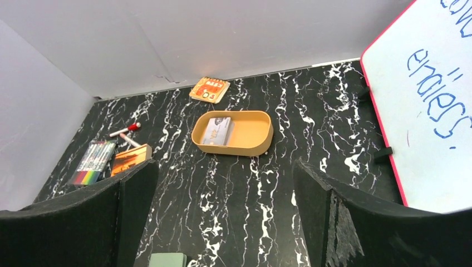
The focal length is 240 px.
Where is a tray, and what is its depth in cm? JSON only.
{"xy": [239, 149], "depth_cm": 51.5}
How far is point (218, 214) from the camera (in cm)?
48.8
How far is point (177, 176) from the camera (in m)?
0.58
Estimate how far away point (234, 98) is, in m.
0.67
